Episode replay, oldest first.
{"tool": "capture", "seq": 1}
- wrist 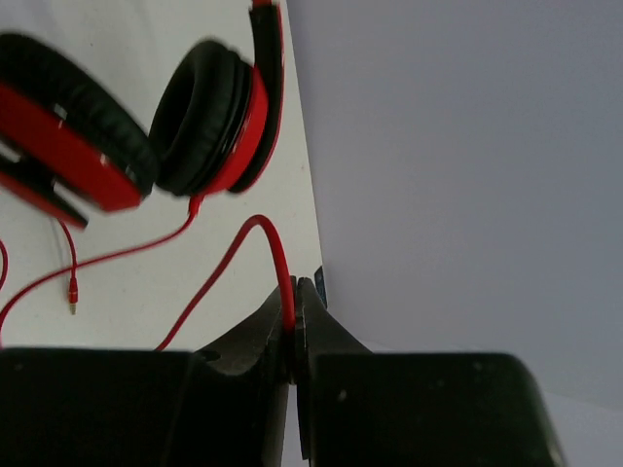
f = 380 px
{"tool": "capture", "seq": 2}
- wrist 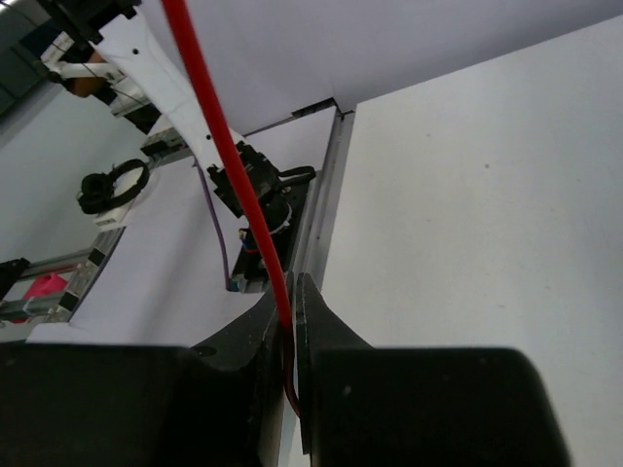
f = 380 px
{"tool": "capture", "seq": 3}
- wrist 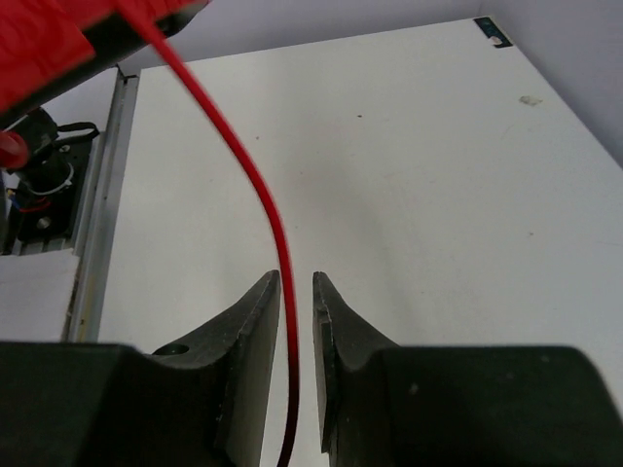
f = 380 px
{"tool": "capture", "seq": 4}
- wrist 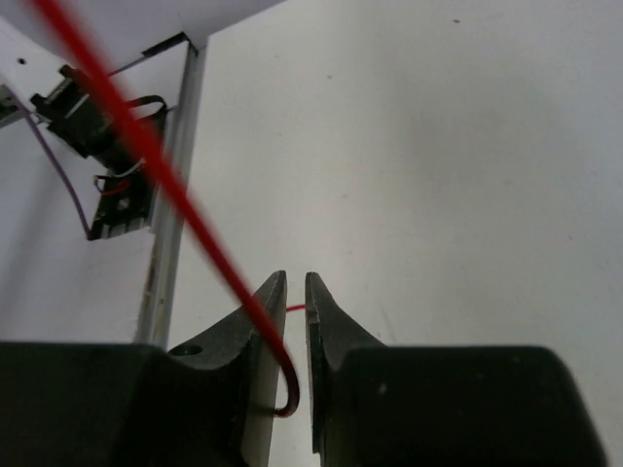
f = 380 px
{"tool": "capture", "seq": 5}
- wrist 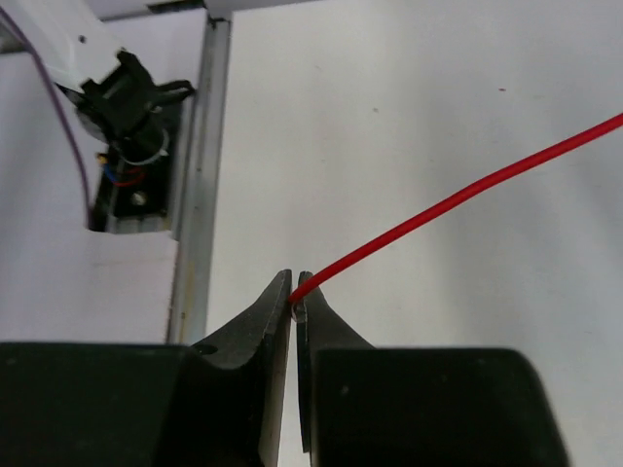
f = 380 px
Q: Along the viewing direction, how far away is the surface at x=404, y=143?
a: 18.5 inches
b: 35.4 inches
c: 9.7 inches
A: a
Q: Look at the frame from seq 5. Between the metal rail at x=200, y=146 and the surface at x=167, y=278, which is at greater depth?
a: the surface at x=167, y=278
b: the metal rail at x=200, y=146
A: b
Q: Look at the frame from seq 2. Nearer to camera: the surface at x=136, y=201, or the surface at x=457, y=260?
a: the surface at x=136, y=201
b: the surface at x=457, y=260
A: b
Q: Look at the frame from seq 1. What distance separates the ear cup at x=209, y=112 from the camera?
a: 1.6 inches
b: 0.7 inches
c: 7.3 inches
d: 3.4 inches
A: c
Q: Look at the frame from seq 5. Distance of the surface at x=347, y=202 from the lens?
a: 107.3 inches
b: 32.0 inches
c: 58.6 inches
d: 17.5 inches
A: d
